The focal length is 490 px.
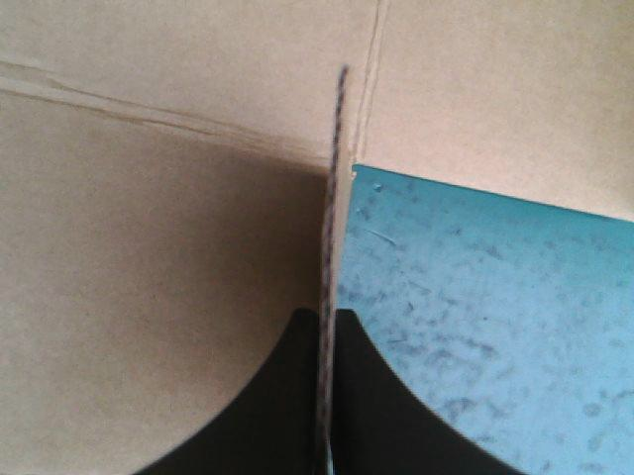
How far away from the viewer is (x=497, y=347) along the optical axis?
160 millimetres

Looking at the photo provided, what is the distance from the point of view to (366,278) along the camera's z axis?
15.1 centimetres

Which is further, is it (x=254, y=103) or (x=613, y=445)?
(x=613, y=445)

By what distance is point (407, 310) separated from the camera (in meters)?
0.154

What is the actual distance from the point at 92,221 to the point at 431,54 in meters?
0.113

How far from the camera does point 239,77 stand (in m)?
0.143

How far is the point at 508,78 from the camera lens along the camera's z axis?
0.164m

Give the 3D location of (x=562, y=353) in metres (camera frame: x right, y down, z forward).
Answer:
(0.083, 0.047, 0.166)

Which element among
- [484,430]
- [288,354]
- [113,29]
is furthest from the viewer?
[484,430]

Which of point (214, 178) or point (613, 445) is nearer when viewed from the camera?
point (214, 178)

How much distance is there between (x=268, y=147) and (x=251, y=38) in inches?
1.29

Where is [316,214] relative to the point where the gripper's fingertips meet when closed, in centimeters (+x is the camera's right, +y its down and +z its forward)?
(-0.1, -3.2, 2.3)

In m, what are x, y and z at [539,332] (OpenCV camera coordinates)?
(0.074, 0.039, 0.164)

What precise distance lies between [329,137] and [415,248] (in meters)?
0.045

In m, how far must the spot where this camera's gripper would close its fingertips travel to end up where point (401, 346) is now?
0.041

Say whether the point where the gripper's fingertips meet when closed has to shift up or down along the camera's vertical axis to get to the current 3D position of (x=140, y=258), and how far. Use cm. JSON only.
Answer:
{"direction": "up", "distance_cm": 2.0}

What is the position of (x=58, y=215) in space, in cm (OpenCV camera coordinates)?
(-6.5, 0.0, 12.6)

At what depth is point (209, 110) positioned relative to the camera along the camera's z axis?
0.140 metres

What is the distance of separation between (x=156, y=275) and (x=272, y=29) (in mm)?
79

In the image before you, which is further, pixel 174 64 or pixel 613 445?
pixel 613 445

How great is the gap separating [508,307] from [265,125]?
98mm

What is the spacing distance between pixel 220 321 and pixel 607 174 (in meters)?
0.140

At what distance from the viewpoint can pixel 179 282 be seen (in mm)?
132

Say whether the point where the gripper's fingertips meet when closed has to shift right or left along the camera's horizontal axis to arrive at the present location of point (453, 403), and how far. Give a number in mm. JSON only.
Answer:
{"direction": "right", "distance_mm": 42}

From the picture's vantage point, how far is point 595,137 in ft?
0.562

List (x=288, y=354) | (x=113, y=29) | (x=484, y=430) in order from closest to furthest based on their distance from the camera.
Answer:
(x=288, y=354)
(x=113, y=29)
(x=484, y=430)

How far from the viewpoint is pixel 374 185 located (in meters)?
0.152
